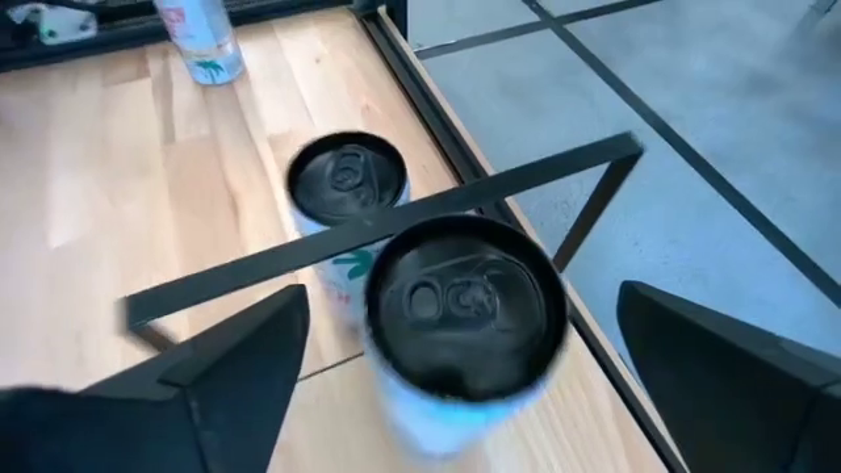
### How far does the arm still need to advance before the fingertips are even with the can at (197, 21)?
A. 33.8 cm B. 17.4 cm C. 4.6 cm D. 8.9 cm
A

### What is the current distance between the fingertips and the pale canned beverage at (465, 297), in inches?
0.2 in

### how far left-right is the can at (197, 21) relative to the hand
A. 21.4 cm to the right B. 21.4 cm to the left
B

